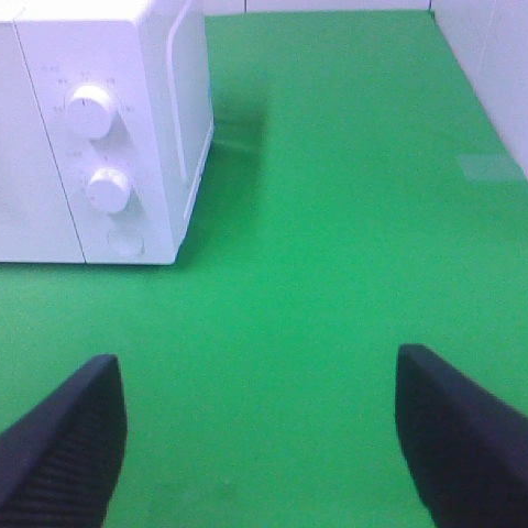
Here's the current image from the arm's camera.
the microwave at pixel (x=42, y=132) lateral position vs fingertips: Left 17.1 cm.
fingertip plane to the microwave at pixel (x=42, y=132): 37.4 cm.
